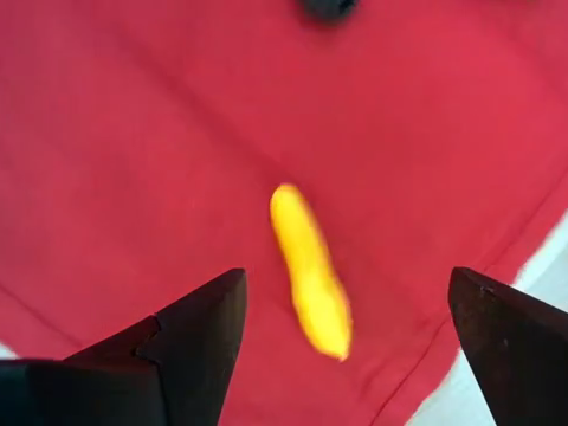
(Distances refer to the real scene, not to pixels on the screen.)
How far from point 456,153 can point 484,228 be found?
1.34 inches

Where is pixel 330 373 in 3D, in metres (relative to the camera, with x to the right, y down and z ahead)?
(0.018, 0.062, 0.147)

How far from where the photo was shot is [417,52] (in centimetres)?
14.7

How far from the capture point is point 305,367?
5.74 inches

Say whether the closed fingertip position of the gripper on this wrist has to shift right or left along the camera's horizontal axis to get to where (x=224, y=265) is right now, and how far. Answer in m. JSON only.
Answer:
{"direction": "left", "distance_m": 0.037}

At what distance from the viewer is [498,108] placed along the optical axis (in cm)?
15.4

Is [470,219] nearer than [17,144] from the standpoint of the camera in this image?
No

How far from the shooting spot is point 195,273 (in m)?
0.138

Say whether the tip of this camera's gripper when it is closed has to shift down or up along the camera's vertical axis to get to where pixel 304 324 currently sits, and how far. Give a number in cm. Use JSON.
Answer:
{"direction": "down", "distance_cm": 2.1}

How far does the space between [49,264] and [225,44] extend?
0.316 ft

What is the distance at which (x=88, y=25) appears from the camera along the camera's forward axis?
129 mm

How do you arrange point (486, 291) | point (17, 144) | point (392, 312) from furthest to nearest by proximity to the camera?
point (392, 312), point (17, 144), point (486, 291)

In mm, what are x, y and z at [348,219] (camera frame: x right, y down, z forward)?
(25, 3, 146)

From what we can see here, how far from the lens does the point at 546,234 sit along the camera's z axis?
160mm

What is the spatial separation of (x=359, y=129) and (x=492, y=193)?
0.209ft

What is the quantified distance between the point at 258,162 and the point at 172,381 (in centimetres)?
8.8

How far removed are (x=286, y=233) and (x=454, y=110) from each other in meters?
0.084

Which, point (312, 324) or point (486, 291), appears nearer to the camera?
point (486, 291)

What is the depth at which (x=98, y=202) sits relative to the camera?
132 mm

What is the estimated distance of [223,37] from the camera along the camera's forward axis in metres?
0.137

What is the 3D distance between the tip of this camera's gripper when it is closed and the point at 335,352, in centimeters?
4.3

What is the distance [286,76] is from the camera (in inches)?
5.53

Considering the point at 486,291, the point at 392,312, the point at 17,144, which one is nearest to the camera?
the point at 486,291

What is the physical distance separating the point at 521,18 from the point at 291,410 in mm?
183

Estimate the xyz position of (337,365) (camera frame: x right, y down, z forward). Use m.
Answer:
(0.021, 0.059, 0.148)

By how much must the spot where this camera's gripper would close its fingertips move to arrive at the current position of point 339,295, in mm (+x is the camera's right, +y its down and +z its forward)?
(5, 10, 29)
